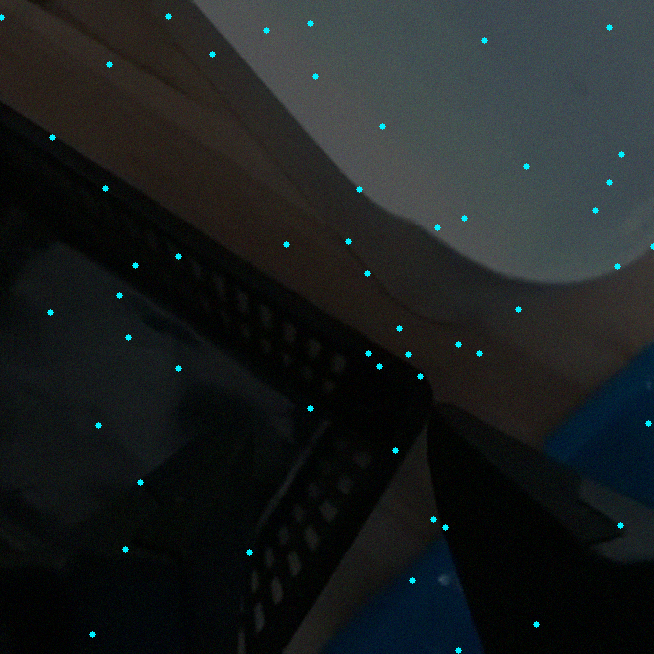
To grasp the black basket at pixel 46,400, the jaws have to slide left.
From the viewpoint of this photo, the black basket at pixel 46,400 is 18.2 cm away.
